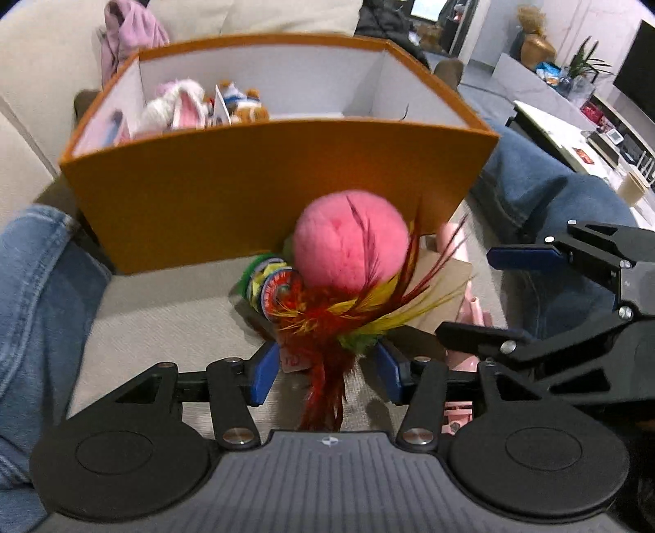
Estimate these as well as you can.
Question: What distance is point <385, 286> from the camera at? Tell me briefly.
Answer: The distance between the lens and point <385, 286> is 7 in.

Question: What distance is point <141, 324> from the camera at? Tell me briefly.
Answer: The distance between the lens and point <141, 324> is 8 in.

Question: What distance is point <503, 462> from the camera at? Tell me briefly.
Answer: The distance between the lens and point <503, 462> is 2 in.

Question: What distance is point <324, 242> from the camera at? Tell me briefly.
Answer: The distance between the lens and point <324, 242> is 7 in.

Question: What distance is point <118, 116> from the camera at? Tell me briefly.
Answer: The distance between the lens and point <118, 116> is 6 in.

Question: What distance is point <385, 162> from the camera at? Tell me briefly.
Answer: The distance between the lens and point <385, 162> is 7 in.

